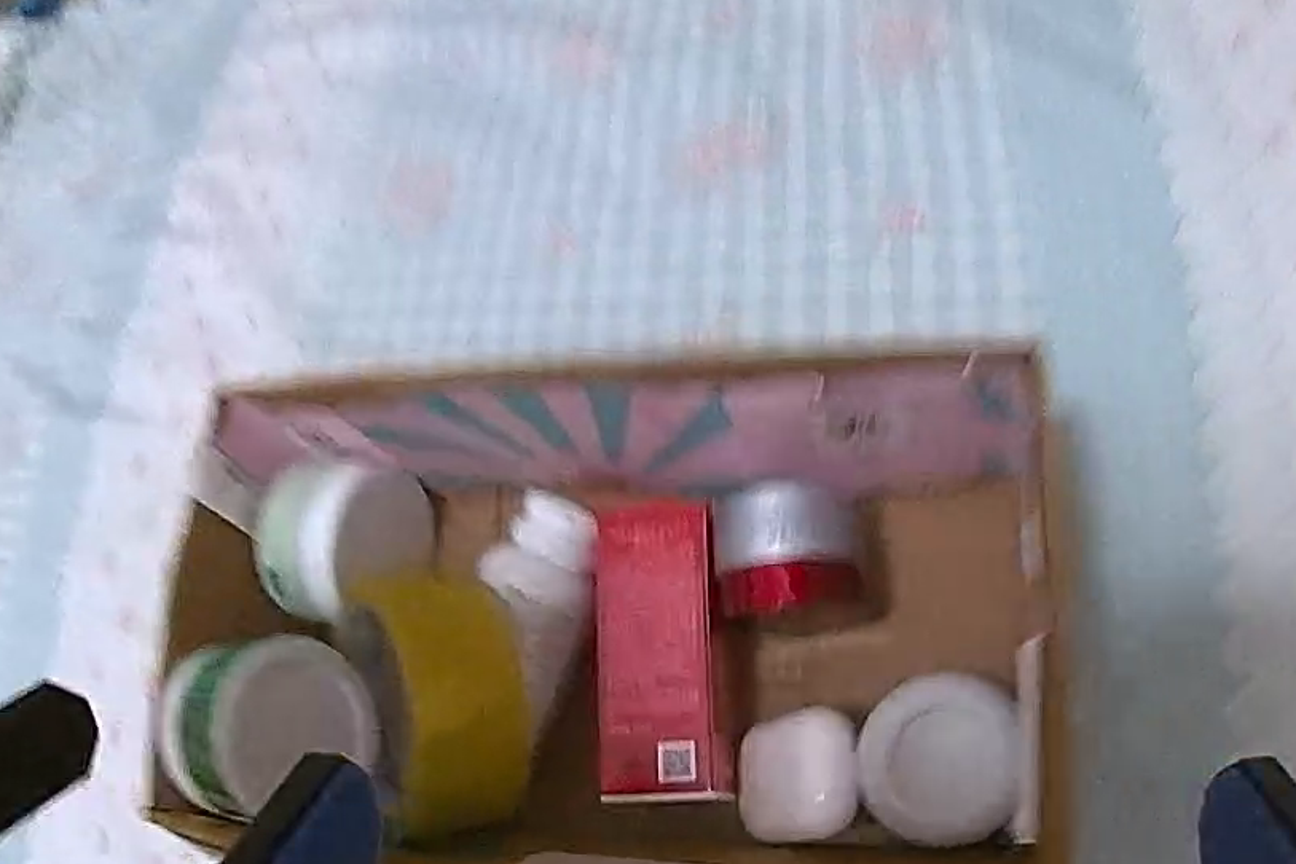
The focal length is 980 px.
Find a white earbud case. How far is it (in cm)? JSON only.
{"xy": [799, 777], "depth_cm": 31.5}
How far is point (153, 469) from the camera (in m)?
0.473
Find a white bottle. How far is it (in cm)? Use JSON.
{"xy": [552, 585], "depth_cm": 35.2}
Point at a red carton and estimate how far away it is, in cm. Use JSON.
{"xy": [652, 662], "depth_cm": 33.5}
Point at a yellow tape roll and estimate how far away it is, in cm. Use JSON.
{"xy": [453, 716], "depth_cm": 30.7}
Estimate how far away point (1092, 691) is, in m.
0.332
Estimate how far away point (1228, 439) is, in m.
0.349
